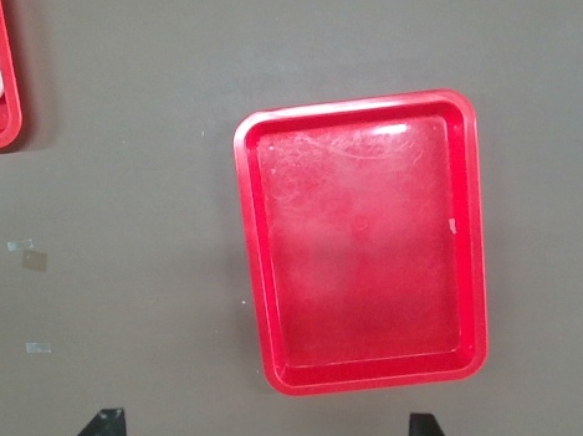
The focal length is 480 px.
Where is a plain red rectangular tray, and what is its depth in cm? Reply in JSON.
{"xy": [359, 190], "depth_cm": 55.7}
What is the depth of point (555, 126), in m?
0.541
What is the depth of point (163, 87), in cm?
54.3
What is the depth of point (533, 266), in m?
0.569
